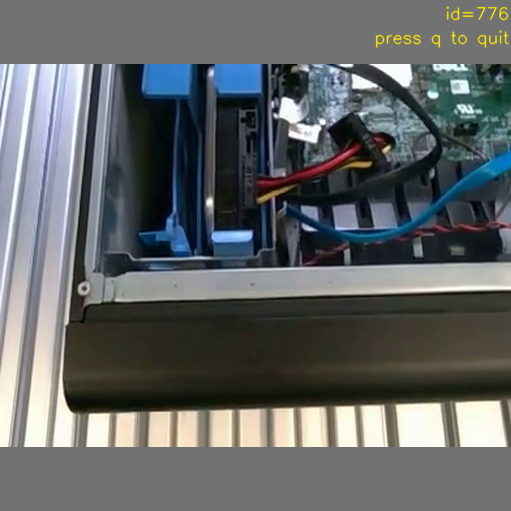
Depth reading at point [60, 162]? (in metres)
approx. 0.394 m
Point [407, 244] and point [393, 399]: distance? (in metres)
approx. 0.094 m
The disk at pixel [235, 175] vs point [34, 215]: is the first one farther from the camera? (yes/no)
no
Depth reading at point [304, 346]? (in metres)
approx. 0.182 m
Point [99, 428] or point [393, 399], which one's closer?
point [393, 399]
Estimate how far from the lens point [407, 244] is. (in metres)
approx. 0.253 m
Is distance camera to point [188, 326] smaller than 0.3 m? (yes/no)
yes
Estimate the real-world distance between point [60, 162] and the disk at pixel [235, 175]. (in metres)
approx. 0.227 m
